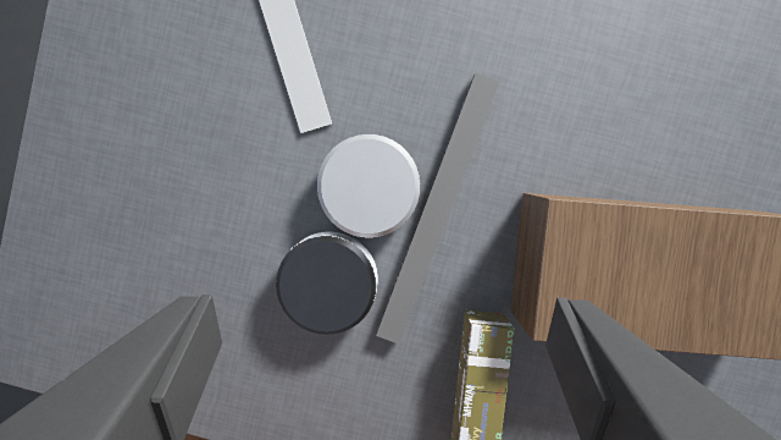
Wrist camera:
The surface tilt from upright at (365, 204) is 90°.
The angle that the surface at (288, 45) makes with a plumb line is 90°.
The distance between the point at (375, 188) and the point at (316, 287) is 10cm.
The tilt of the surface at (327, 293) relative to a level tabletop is 0°.
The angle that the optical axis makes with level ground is 84°.
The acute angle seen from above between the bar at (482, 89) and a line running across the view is 70°.
